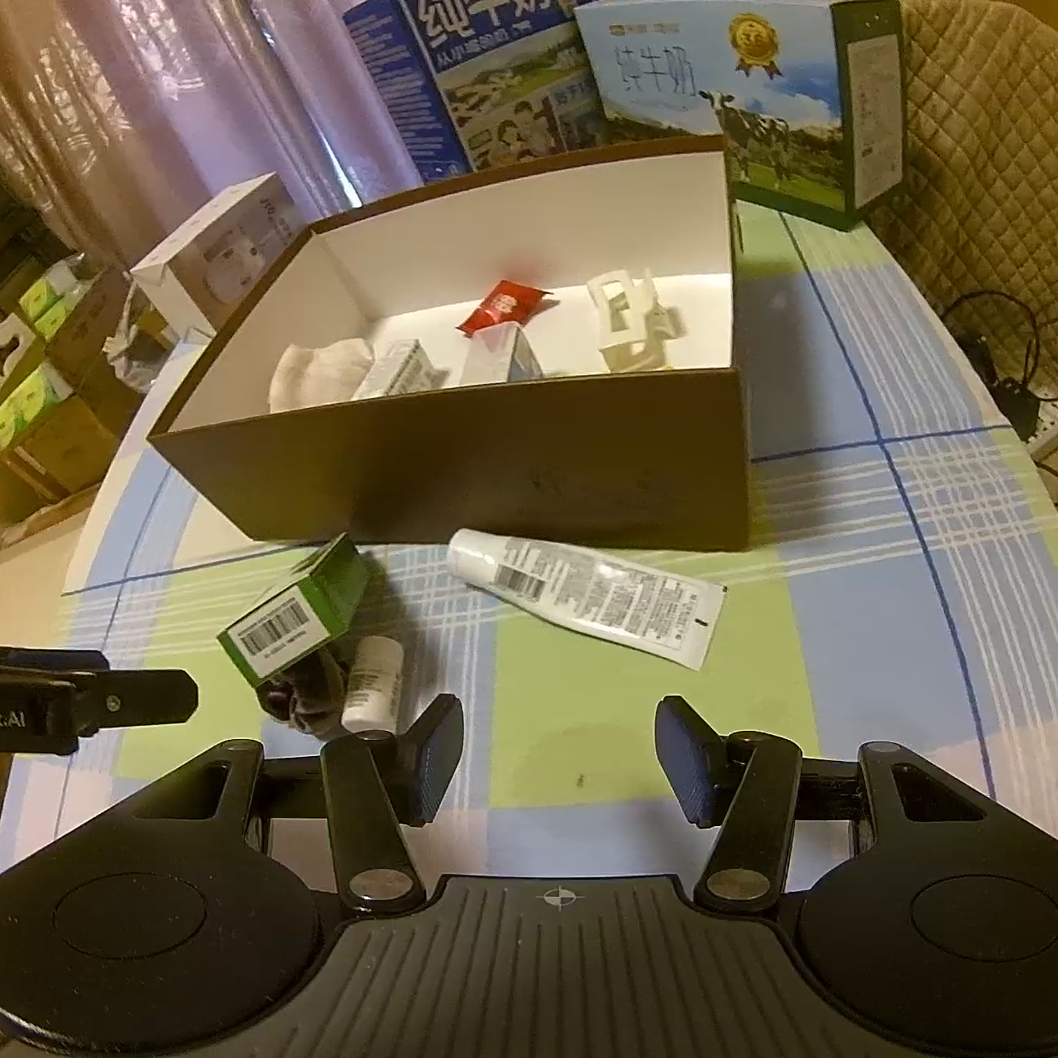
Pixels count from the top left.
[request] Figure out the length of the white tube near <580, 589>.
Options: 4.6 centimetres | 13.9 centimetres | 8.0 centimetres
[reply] 13.9 centimetres
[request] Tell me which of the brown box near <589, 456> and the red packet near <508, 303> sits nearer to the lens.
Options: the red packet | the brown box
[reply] the brown box
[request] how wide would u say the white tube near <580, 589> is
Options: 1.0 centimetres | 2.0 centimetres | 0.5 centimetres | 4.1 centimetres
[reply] 4.1 centimetres
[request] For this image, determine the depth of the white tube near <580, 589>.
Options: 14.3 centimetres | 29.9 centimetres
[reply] 29.9 centimetres
